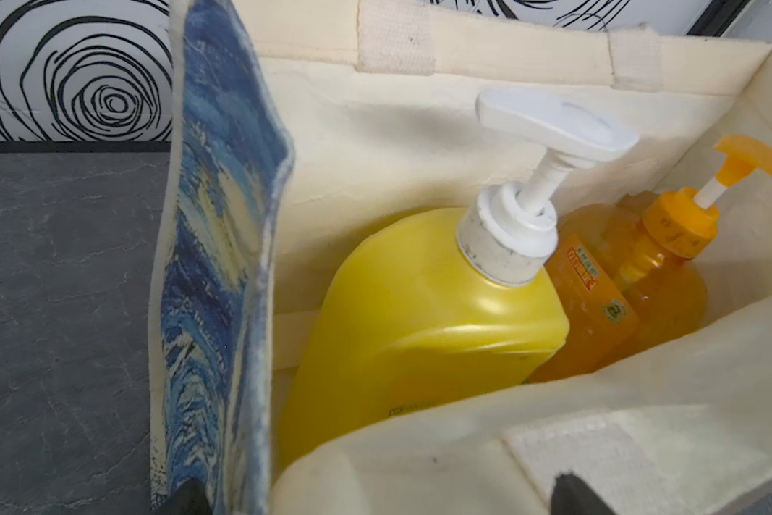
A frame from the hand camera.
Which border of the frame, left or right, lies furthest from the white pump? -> left
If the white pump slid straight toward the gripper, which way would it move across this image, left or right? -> left
